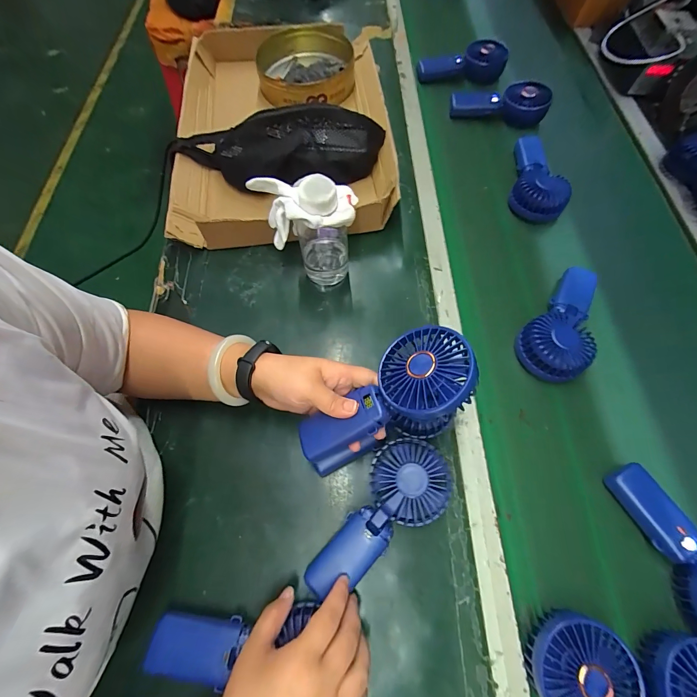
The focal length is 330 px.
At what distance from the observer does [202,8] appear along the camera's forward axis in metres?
1.000

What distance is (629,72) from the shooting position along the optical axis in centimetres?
64.7

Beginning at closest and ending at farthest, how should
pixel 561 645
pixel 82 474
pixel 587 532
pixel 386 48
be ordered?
pixel 82 474, pixel 561 645, pixel 587 532, pixel 386 48

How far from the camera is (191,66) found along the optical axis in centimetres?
63.8

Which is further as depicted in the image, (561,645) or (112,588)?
(561,645)

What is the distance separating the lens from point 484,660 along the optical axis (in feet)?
1.036

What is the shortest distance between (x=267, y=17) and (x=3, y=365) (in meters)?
0.918

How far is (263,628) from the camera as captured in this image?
0.934 ft

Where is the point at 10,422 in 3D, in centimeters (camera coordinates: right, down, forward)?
(-19.2, 4.2, 19.0)

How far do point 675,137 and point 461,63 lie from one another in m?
0.440

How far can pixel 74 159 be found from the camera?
145.7cm

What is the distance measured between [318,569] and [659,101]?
3.370 ft

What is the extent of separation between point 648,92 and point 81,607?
3.675 feet

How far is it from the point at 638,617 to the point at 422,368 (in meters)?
0.339

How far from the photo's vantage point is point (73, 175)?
145.0cm

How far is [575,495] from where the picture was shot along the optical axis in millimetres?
384

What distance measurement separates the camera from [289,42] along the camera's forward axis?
0.668 m

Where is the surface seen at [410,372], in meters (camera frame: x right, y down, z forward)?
(0.055, 0.021, 0.298)

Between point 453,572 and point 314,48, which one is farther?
point 314,48

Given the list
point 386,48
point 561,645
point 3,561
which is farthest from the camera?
point 386,48

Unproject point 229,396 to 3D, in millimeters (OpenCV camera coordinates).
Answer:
(-126, 51, 356)

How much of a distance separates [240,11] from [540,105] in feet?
2.276

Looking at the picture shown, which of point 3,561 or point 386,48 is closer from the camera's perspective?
point 3,561
